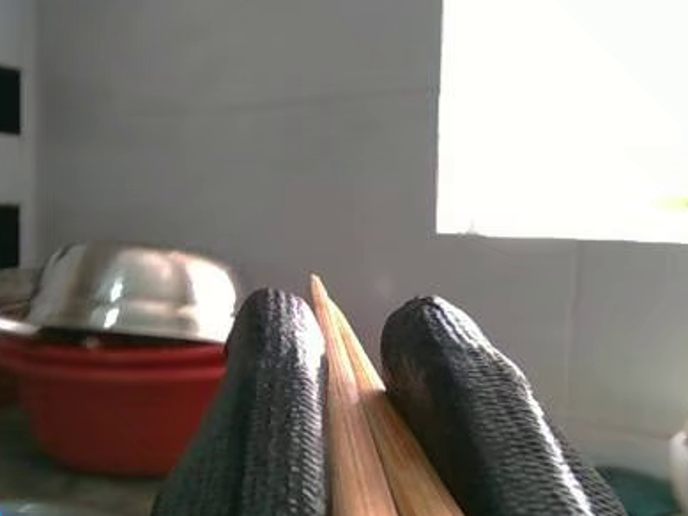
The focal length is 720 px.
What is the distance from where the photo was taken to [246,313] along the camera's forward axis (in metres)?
0.091

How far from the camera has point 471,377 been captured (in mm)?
75

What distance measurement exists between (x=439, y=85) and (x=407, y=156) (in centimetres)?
7.3

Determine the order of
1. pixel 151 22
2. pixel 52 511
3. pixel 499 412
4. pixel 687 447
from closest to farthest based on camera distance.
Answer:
pixel 499 412 → pixel 52 511 → pixel 687 447 → pixel 151 22

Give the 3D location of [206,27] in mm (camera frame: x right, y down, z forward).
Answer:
(-162, -271, 830)

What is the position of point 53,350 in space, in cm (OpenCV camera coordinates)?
(-21.3, 6.8, 51.1)

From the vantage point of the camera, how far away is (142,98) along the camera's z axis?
0.880 metres

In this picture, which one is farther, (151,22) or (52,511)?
(151,22)

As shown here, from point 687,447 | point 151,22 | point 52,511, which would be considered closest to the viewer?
point 52,511

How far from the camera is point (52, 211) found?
98.2 centimetres

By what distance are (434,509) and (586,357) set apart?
1.960 ft

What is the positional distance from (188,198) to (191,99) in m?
0.118

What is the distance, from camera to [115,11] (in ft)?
2.950

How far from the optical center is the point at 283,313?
0.088 m

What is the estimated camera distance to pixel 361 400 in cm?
8.1

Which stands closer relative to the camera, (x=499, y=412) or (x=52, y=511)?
(x=499, y=412)

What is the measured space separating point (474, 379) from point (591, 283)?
22.99 inches

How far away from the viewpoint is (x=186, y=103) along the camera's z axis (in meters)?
0.846

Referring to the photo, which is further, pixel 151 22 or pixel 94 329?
pixel 151 22

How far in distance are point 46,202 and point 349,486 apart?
102.1cm

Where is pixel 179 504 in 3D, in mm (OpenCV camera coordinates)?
(-14, 22, 61)

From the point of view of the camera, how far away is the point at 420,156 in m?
0.706
